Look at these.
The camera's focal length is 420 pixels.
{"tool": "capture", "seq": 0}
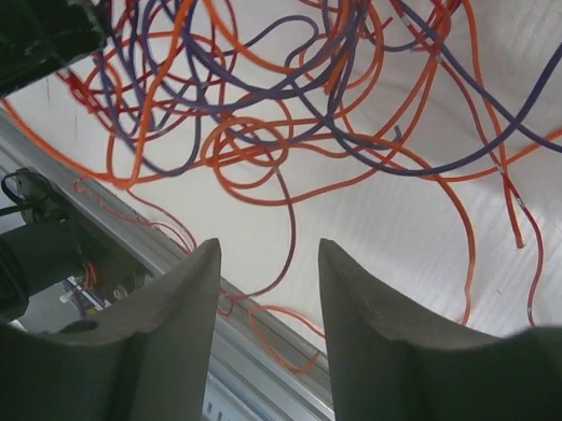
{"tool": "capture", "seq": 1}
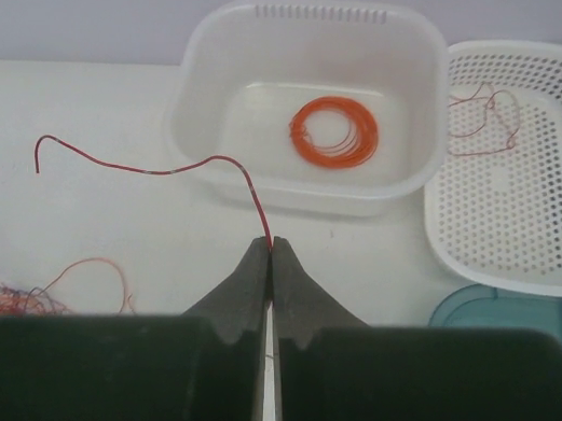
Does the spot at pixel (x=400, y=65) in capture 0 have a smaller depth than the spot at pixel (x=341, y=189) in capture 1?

Yep.

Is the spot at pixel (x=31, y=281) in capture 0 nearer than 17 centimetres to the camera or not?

Nope.

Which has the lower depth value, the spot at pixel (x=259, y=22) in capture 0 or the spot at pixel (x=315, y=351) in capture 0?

The spot at pixel (x=259, y=22) in capture 0.

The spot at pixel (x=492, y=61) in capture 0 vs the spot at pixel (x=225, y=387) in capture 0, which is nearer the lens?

The spot at pixel (x=492, y=61) in capture 0.

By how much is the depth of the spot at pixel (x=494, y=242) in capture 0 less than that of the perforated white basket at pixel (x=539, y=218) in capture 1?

40.1 centimetres.

